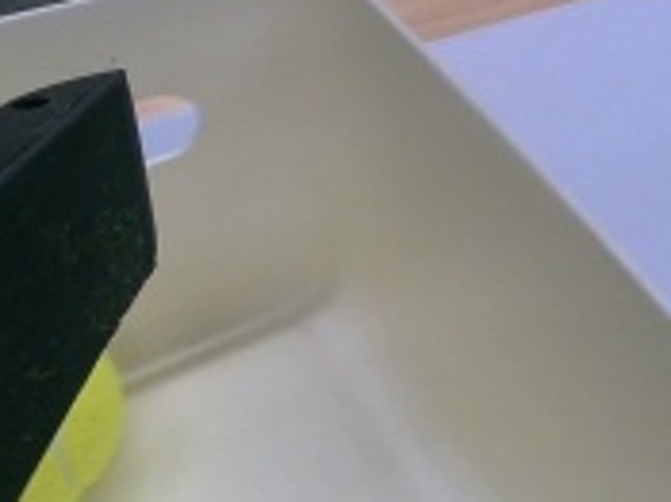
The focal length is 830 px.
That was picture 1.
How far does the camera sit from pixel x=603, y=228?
359 mm.
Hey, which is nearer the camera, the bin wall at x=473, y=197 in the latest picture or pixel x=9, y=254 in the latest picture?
Pixel x=9, y=254 in the latest picture.
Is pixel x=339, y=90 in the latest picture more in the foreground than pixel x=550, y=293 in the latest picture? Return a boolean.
False
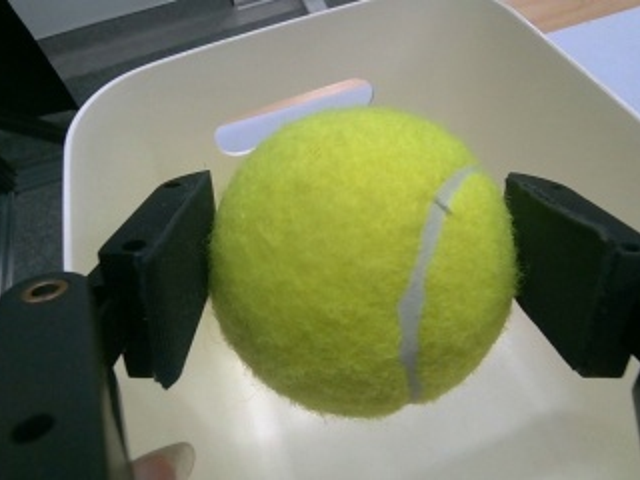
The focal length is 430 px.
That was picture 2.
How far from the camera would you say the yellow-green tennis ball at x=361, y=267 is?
82 mm.
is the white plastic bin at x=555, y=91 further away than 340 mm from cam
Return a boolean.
False
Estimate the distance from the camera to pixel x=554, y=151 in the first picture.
391 mm.
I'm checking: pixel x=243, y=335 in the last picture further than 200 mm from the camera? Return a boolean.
False
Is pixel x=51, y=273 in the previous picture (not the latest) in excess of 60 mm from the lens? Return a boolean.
True
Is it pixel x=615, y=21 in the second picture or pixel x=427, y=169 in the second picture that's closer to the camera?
Pixel x=427, y=169 in the second picture.
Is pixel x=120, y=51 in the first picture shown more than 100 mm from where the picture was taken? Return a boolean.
True
